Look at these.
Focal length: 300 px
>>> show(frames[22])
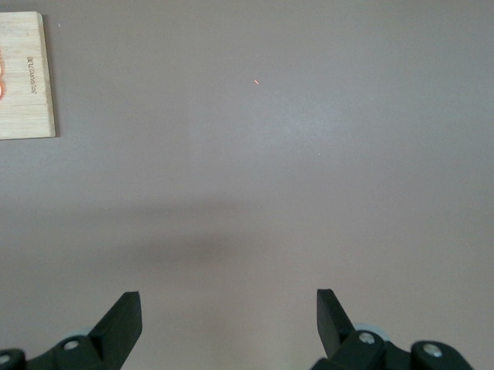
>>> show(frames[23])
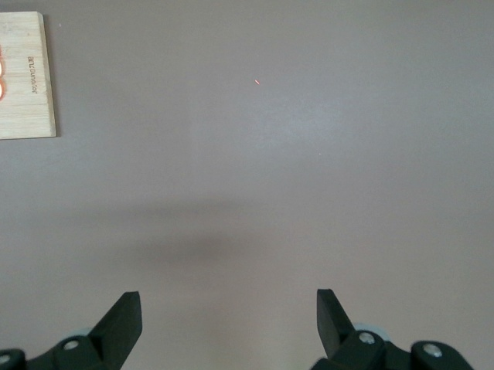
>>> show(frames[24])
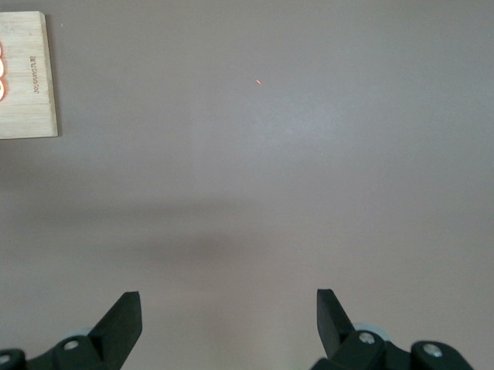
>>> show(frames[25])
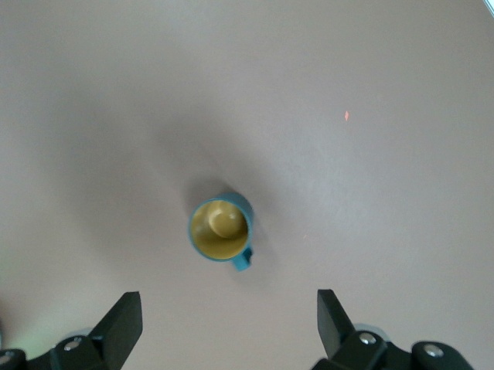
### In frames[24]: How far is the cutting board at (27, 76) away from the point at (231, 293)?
60.0 cm

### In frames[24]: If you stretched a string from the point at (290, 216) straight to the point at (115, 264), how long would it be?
38.9 cm

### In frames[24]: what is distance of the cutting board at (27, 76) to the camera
58.6 cm

